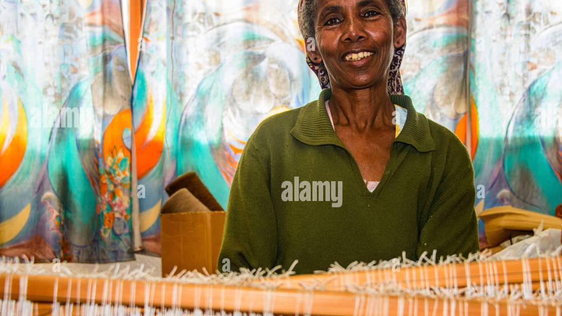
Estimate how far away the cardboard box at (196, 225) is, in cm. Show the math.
Edge pixels: (192, 172), (192, 271)
Actual size ≈ 31.7 cm
Size in pixels = 271 − 172 = 99 px
Focal length ≈ 500 px
Depth = focal length × actual size / size in pixels = 500 × 31.7 / 99 = 160.1 cm
